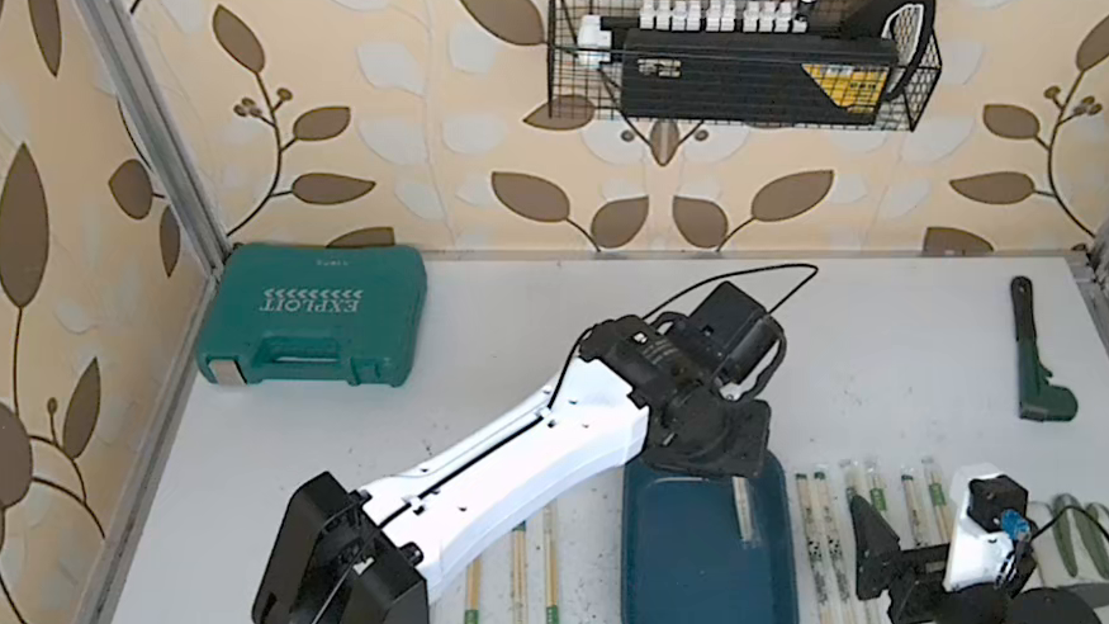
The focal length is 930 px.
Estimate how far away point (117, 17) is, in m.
0.983
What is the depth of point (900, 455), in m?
1.039
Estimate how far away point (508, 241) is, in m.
1.241
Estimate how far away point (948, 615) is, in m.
0.678
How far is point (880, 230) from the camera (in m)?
1.236
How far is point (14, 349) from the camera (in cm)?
86.9
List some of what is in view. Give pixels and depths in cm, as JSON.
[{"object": "black power supply box", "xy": [669, 76], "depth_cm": 85.0}, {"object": "green plastic tool case", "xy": [349, 315], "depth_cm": 111.0}]
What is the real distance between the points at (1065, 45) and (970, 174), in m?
0.184
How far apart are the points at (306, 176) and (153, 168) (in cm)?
17.3
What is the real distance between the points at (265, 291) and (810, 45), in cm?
69.4
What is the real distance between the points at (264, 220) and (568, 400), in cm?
81.7
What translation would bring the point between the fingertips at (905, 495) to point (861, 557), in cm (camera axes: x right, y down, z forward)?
-4.6, 4.4, -3.2
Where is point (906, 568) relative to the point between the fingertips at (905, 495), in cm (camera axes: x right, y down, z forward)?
-2.5, 4.2, -8.1
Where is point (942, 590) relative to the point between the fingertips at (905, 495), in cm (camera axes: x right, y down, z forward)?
-0.1, 5.6, -8.6
